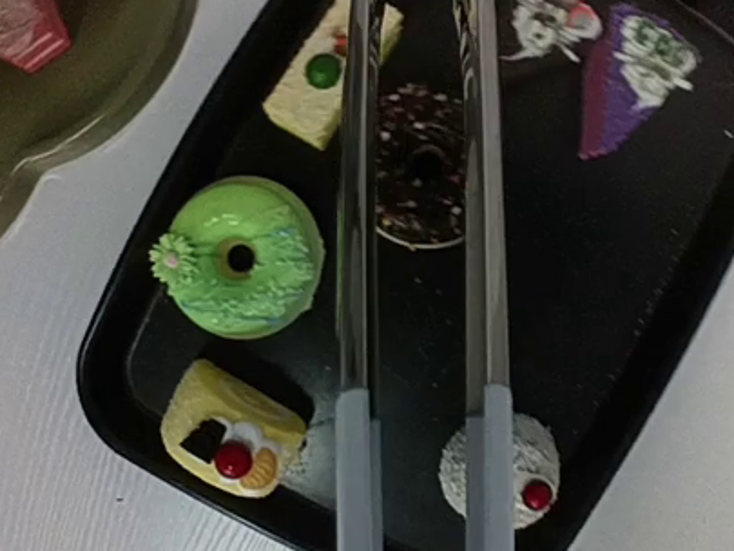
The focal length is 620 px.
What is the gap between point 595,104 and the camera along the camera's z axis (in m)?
0.26

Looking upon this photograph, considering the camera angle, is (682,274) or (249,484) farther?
(682,274)

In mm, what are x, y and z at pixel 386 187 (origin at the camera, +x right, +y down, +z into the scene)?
(8, -35, 249)

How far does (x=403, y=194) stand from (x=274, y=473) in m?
0.12

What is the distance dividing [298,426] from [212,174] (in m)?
0.12

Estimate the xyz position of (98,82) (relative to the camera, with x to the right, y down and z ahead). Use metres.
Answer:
(-0.130, -0.094, 0.273)

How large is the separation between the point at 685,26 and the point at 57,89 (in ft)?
1.04

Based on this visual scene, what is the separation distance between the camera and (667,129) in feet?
0.91

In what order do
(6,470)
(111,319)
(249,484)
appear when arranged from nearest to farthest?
1. (249,484)
2. (111,319)
3. (6,470)

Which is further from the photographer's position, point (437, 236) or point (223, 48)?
point (223, 48)

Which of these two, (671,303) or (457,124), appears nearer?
(457,124)

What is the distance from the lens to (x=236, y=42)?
0.28 metres

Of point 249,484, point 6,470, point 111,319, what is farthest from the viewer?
point 6,470

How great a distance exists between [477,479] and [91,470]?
267mm

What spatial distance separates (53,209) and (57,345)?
0.07 metres

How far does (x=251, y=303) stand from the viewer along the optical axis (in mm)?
248

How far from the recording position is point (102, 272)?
0.28 m

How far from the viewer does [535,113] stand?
279 millimetres

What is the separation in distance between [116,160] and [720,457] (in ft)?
1.12

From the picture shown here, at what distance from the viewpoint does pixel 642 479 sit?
0.28 metres

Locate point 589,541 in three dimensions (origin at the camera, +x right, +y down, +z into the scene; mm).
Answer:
(113, 136, 284)

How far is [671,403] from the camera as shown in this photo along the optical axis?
0.926 feet

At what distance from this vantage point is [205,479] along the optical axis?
0.778ft
